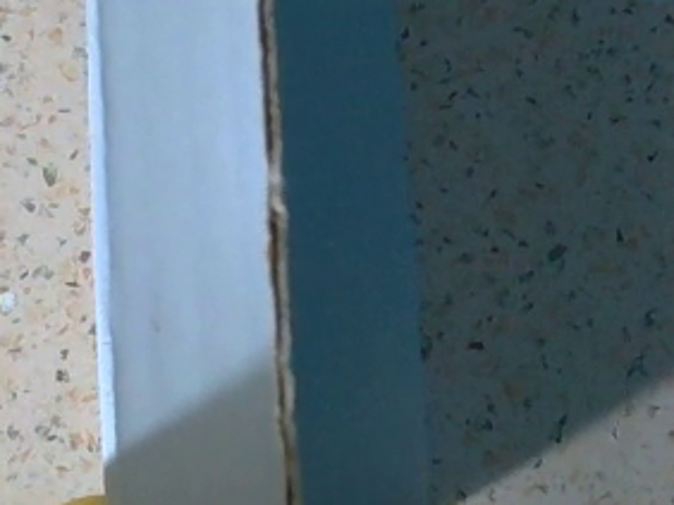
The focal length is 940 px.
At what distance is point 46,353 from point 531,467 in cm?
11.2

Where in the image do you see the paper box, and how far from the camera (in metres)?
(185, 104), 0.075 metres

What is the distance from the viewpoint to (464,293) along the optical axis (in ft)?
0.72

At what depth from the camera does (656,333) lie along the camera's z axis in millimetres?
225

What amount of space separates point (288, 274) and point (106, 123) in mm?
22

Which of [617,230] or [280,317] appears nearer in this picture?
[280,317]

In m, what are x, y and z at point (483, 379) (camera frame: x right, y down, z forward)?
(0.033, 0.029, 0.218)

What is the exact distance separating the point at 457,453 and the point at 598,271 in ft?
0.18

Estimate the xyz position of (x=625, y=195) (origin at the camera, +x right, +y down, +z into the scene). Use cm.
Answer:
(6.8, -1.4, 22.8)

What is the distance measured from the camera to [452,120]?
22.6 cm

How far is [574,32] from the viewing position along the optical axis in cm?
23.3

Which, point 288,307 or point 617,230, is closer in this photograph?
point 288,307

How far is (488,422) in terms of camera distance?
217 millimetres

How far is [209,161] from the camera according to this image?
2.91 inches

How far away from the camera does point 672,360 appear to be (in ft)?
0.74

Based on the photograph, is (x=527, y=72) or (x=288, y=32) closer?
(x=288, y=32)

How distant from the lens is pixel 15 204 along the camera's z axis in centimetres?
21.0
